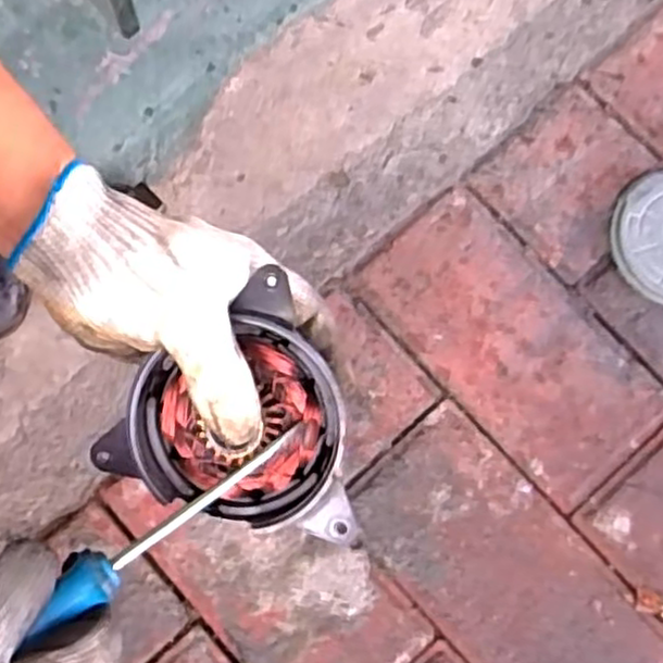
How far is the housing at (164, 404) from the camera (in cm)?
36.0
